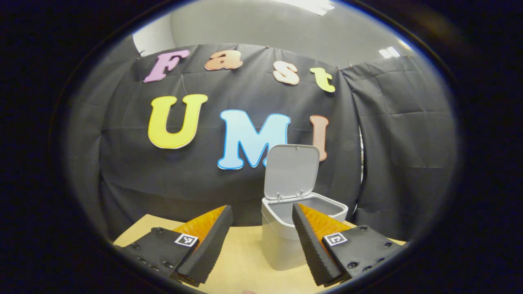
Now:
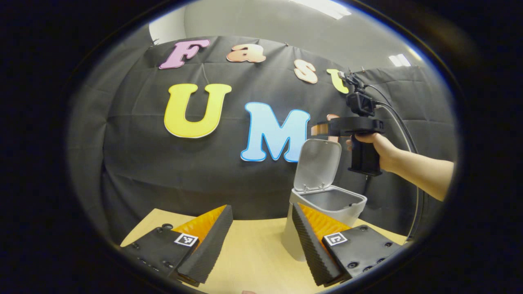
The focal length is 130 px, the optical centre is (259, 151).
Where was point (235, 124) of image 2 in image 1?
[212, 133]
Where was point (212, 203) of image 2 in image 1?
[197, 209]
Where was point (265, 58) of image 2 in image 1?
[242, 63]
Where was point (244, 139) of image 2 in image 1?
[221, 147]
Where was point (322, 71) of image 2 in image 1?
[305, 71]
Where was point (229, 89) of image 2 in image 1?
[205, 98]
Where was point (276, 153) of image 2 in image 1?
[254, 160]
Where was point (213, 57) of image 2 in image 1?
[192, 67]
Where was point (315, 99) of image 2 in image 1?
[297, 101]
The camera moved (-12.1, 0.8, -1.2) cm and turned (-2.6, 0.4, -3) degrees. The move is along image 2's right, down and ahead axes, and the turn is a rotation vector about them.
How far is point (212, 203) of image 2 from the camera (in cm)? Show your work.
In image 1: (197, 209)
Lens distortion: too large to triangulate
Estimated depth ≈ 62.8 cm
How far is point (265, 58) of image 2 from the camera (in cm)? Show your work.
In image 1: (242, 63)
Lens distortion: too large to triangulate
Estimated depth ≈ 68.0 cm
